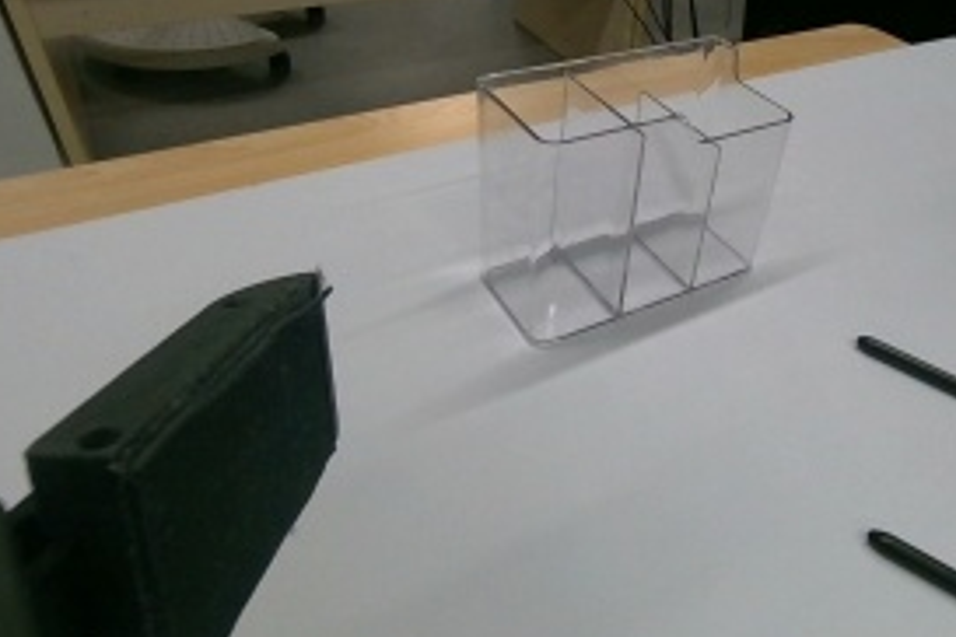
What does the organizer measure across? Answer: 5.3 inches
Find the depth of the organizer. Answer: 11.7 inches
